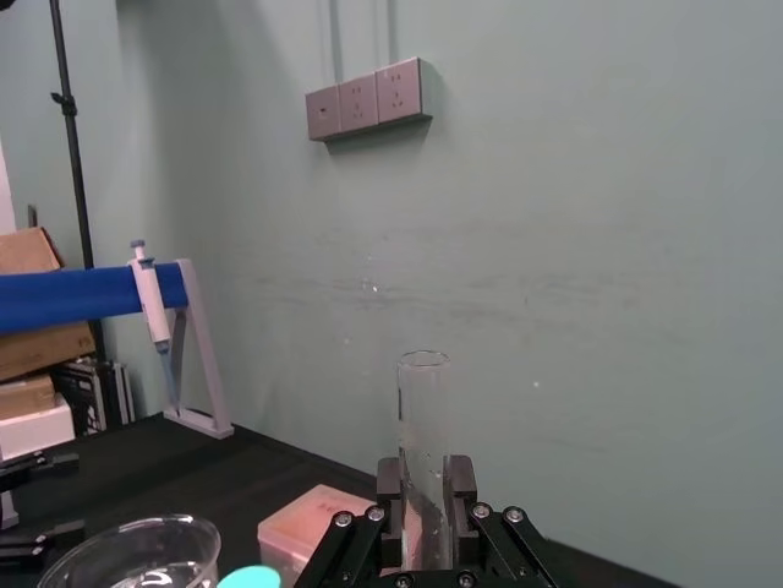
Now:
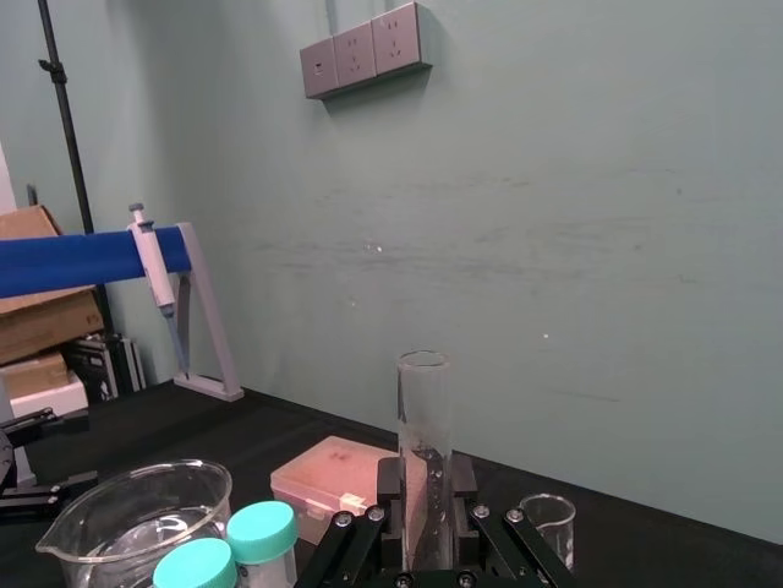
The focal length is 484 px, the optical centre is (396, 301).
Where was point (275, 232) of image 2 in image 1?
[273, 266]
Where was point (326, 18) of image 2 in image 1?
[332, 67]
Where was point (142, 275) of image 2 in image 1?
[139, 310]
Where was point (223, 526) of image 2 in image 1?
[210, 585]
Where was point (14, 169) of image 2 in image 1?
[16, 190]
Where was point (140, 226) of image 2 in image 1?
[140, 262]
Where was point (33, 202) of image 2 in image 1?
[33, 223]
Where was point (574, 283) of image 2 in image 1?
[565, 333]
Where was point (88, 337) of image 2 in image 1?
[78, 360]
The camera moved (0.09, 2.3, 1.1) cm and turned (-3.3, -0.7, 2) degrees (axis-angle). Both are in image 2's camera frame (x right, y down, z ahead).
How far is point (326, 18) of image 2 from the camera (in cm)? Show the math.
Match in image 1: (332, 67)
Lens distortion: small
With the camera's turn undone = (332, 67) rotated by (3.3, 0.7, -2) degrees = (327, 34)
Parallax in y = 34 − 18 = 16 px
Pixels from centre = 34 − 301 = -267 px
Depth = (focal length × move down − pixels from centre × move ahead) ÷ parallax = (484 × 2.3 − (-267) × 1.1) ÷ 16 = (1113.2 − (-293.7)) ÷ 16 = 1406.9 ÷ 16 = 87.9 cm
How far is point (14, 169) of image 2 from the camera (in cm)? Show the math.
Match in image 1: (16, 190)
Lens distortion: small
With the camera's turn undone = (16, 190) rotated by (3.3, 0.7, -2) degrees = (16, 175)
Parallax in y = 175 − 169 = 6 px, too small to triangulate
Depth by eye ≈ 215.7 cm
